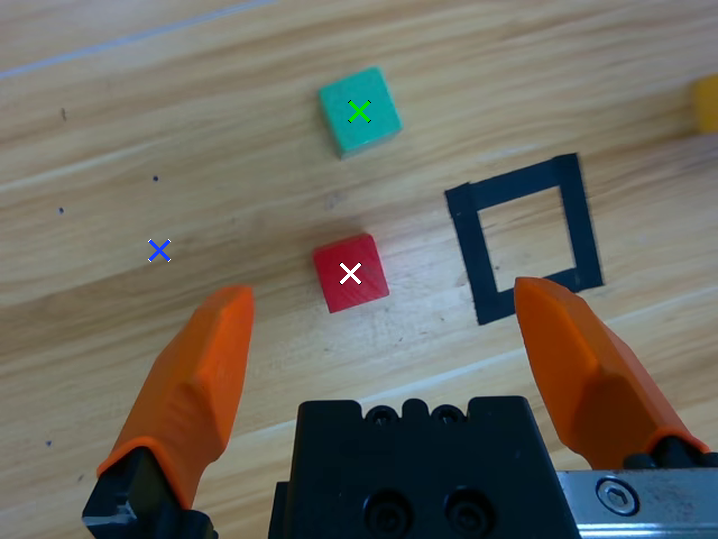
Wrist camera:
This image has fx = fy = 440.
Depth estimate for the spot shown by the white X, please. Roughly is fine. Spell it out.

twenty-seven centimetres

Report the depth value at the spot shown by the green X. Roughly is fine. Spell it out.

twenty-six centimetres

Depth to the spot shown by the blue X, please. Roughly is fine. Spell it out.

thirty centimetres

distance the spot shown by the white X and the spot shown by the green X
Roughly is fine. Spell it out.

ten centimetres

